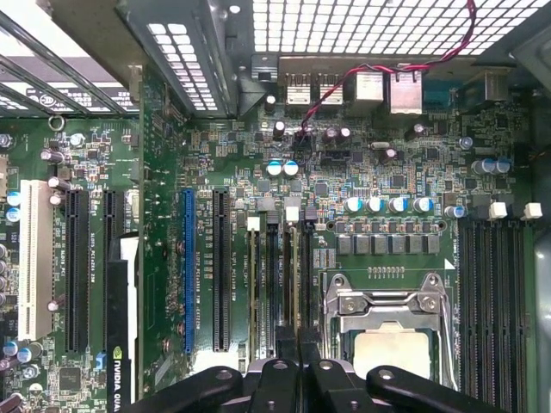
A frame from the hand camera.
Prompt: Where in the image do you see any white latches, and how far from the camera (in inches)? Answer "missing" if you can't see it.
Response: [293, 213], 7 inches

